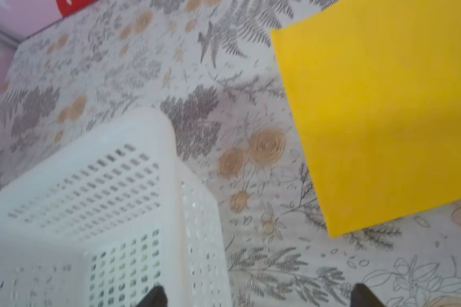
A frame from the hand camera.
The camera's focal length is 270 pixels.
Does pushing the gripper 100mm ahead make its fingertips overshoot the white perforated basket at <104, 223>? Answer yes or no.
=> no
Which lateral direction decreases the gripper's distance from the white perforated basket at <104, 223>?
=> left
